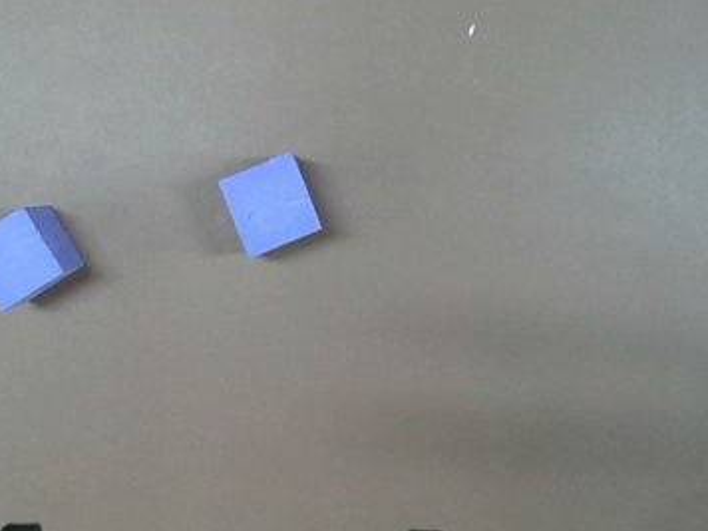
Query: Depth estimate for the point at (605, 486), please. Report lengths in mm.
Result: 673 millimetres
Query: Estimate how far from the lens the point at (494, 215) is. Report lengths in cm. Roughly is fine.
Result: 64 centimetres
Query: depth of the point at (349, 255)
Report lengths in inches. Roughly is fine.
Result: 25 inches
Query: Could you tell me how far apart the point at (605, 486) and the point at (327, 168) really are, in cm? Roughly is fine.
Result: 36 centimetres
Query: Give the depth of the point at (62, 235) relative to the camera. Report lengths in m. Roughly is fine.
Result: 0.60 metres
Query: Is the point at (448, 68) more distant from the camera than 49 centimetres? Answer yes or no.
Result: Yes
